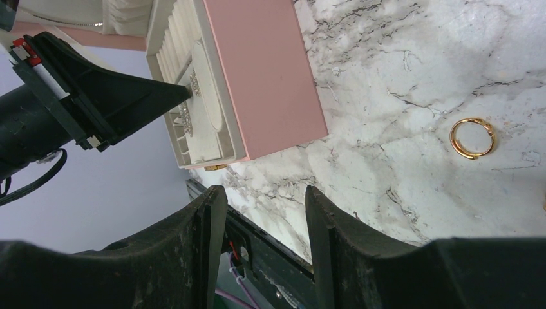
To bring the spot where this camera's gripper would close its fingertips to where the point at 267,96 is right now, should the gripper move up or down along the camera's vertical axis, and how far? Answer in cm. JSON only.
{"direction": "up", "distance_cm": 6.4}

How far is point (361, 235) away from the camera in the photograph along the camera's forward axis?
0.080 metres

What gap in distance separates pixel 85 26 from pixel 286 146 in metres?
0.297

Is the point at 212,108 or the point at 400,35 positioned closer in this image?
the point at 400,35

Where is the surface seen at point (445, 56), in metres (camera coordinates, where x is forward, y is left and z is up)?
(0.146, -0.091, 0.053)

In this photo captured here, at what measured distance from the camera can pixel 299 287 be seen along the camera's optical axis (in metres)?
0.369

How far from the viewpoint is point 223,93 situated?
0.198 meters

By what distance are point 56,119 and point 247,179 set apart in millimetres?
247

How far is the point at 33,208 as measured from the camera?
62.6 centimetres

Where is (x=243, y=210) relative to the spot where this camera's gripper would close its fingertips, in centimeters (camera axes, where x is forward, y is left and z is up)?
(32.2, 4.7, -7.3)

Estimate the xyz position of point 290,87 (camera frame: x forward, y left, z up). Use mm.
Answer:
(222, -12, 55)

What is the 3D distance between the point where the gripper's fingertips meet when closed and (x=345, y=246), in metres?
0.084

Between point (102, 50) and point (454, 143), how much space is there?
2.436 ft

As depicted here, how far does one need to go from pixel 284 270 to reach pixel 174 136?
0.803 ft

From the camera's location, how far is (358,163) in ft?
0.725

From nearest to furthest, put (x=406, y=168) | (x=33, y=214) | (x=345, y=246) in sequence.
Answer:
(x=345, y=246) < (x=406, y=168) < (x=33, y=214)

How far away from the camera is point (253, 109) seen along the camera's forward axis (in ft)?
0.671

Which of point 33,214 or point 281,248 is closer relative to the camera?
point 281,248

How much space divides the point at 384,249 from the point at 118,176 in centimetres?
77.0

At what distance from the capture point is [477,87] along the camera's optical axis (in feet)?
0.452

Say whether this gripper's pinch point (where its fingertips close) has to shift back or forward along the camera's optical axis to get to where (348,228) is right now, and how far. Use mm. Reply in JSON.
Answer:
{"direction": "back", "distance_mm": 63}

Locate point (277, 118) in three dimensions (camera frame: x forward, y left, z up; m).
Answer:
(0.214, -0.002, 0.029)

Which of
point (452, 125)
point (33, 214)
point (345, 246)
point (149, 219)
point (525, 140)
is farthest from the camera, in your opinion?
point (149, 219)

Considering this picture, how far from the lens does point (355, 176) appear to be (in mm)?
228

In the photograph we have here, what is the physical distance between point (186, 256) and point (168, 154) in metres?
0.728

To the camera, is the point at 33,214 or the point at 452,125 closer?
the point at 452,125

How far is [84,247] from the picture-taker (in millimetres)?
690
